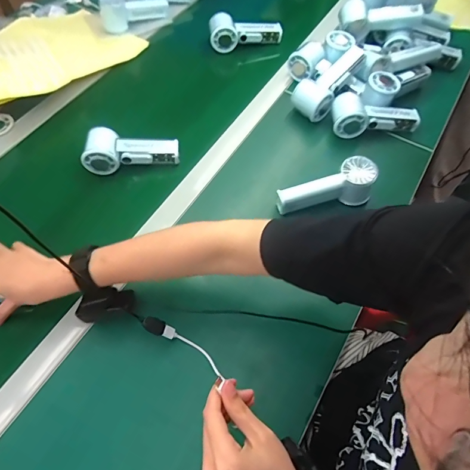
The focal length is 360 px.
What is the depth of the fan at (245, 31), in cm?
75.9
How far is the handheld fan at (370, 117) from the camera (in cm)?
63.1
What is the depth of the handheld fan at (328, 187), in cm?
54.6
